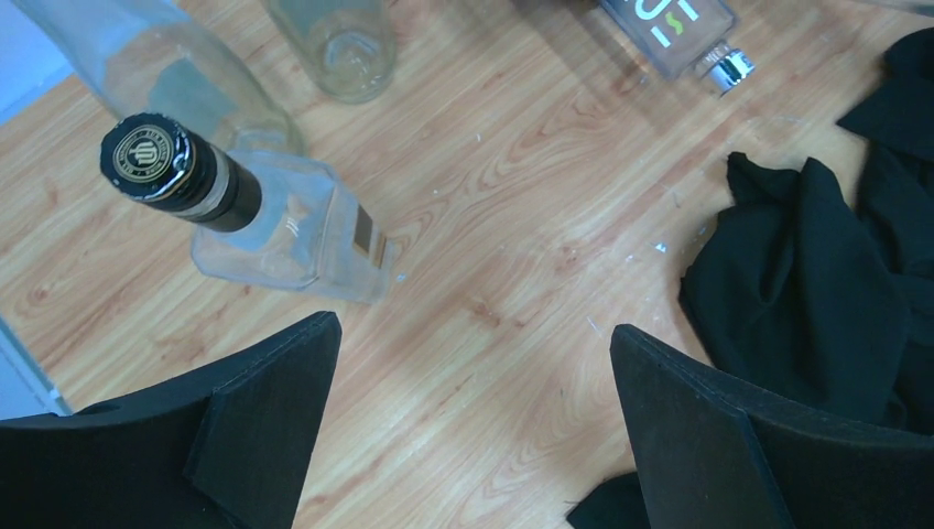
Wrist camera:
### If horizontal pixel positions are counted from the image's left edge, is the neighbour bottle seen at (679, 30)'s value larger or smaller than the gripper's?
larger

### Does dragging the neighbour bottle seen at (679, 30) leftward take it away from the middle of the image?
no

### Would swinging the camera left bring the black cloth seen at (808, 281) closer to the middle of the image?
no

